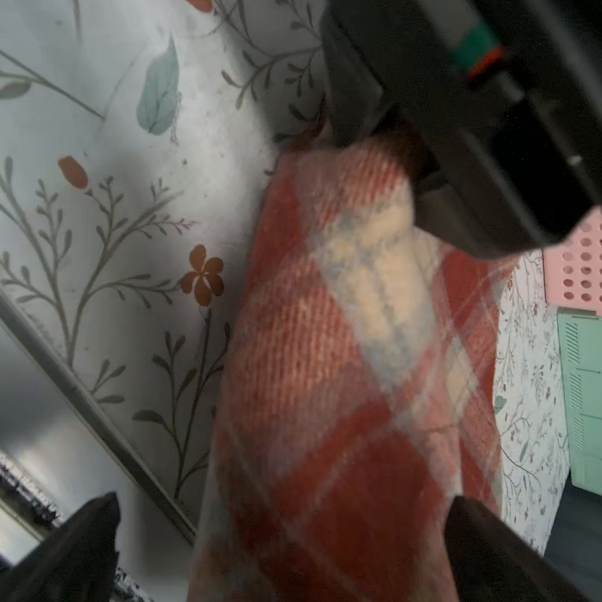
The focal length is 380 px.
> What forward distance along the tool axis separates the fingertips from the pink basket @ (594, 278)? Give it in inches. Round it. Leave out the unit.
12
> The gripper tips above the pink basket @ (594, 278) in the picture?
no
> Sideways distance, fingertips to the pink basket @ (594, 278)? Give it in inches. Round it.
12 to the right
